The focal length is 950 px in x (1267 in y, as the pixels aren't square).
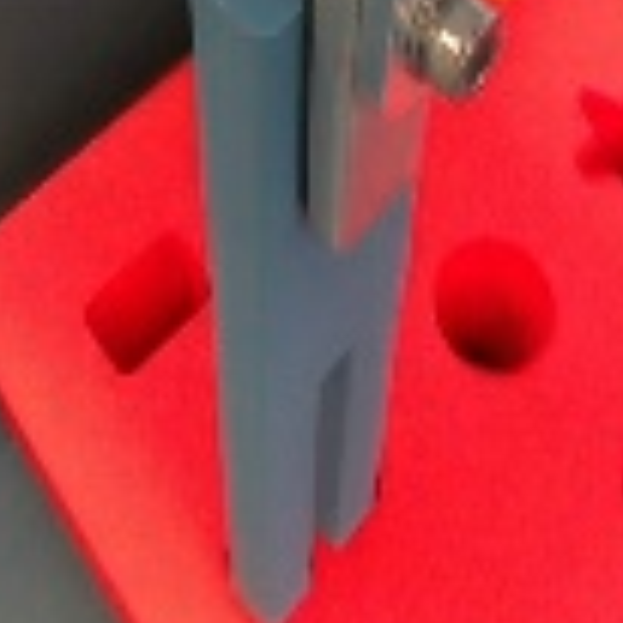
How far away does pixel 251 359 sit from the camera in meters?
0.177

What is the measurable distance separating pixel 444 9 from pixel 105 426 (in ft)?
0.550

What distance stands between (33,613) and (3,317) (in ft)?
0.234

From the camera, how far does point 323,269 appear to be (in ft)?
0.575

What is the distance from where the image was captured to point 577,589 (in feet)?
0.804

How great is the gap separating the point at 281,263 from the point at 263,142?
0.98 inches

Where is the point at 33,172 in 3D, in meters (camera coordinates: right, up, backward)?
(-0.096, 0.036, -0.321)

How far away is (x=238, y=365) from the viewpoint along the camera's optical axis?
0.181 meters

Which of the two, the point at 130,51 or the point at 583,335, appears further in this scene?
the point at 130,51

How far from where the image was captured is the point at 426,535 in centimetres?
25.0

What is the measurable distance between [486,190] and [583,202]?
0.029 m

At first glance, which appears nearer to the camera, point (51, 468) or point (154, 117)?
point (51, 468)

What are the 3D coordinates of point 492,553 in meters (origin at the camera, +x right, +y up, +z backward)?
(0.047, -0.047, -0.248)

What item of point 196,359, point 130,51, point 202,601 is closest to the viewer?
point 202,601

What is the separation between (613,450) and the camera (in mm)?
260

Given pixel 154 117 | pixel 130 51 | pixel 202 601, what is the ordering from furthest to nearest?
pixel 130 51, pixel 154 117, pixel 202 601

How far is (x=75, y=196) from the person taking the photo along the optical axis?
29.3 centimetres

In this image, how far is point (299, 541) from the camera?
227 millimetres

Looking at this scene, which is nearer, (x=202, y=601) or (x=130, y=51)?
(x=202, y=601)

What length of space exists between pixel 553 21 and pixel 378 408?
14.9 cm

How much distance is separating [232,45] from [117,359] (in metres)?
0.179

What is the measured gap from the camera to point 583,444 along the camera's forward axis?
26.1 cm

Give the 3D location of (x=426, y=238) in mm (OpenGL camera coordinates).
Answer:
(34, 16, -287)
